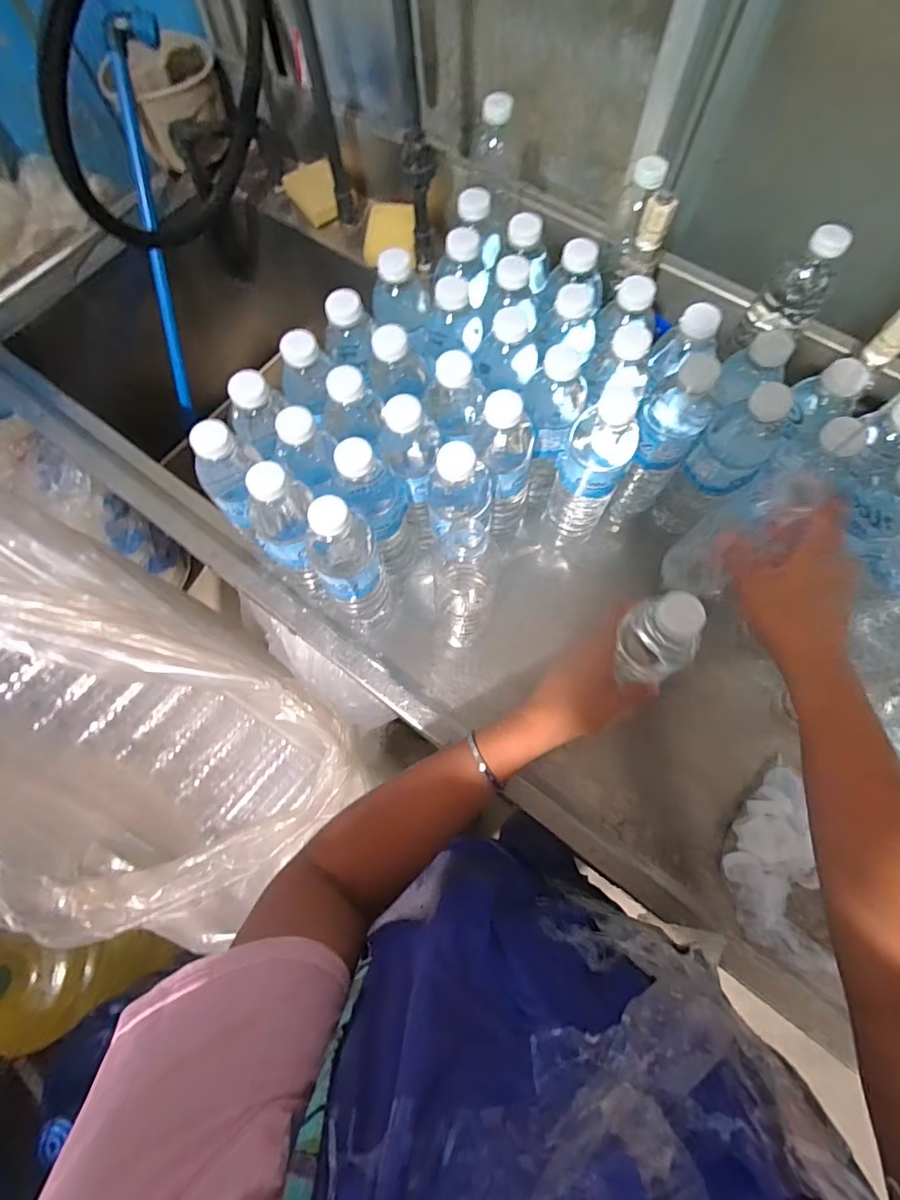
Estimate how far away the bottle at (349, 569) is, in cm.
47.5
